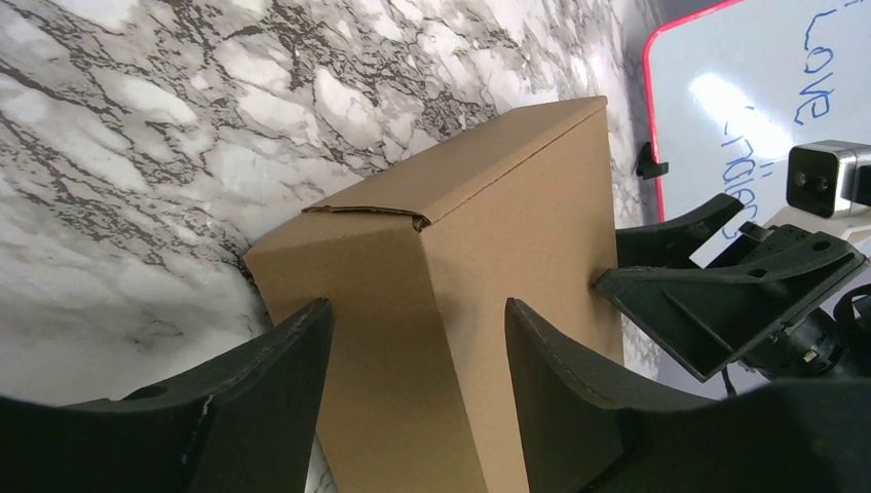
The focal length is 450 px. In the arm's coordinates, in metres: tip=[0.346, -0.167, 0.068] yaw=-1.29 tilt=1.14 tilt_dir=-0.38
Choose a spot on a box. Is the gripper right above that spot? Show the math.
Box: at (476, 226)
Going straight down, the gripper lands at: (418, 308)
Offset right in the image ≈ 0.018 m
Offset up in the image ≈ 0.027 m
Image right, in the arm's axes = (cos(yaw), sin(yaw)) = (cos(-1.29), sin(-1.29)) = (0.277, -0.961)
Image up, in the arm's axes = (-sin(yaw), cos(yaw)) = (0.961, 0.277)
Move = offset right * image right + offset up * image up = 0.018 * (0.277, -0.961) + 0.027 * (0.961, 0.277) = (0.031, -0.010) m
Goal = tip + move = (0.346, -0.167) + (0.031, -0.010) = (0.377, -0.177) m
Distance to move = sqrt(0.031^2 + (-0.010)^2) = 0.033 m
Lined up (within 0.02 m)? 0.033 >= 0.02, so no
